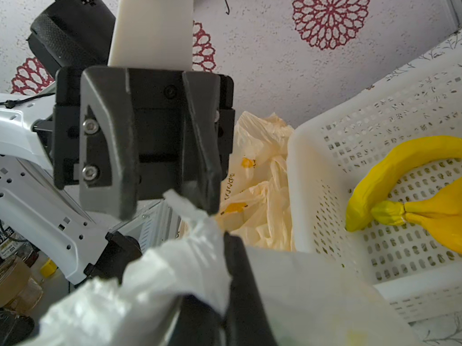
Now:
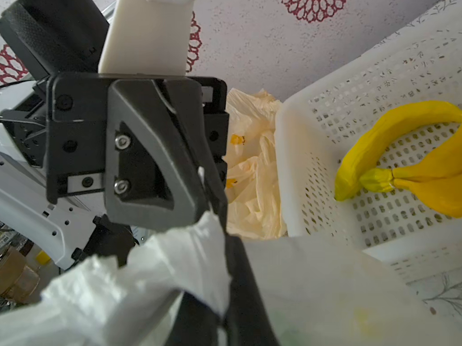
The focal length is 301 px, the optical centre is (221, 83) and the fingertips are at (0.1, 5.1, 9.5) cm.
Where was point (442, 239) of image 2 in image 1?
[455, 278]
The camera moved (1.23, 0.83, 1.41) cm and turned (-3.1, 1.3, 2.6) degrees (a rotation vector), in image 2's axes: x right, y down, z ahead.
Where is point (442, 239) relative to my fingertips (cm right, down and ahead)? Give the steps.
In image 1: (455, 278)
Lens distortion: small
Corrected for the turn = (455, 278) rotated by (3.1, -1.3, -2.6) degrees = (445, 243)
Disparity in y = 243 − 239 = 4 px, too small to triangulate
Depth ≈ 21.7 cm
Right of the camera ≈ 16.1 cm
Down from the camera ≈ 10.5 cm
Offset = (right, down, depth) − fingertips = (16.1, 10.5, 21.7) − (0.1, 5.1, 9.5) = (16.0, 5.4, 12.2) cm
Between the fingers? no
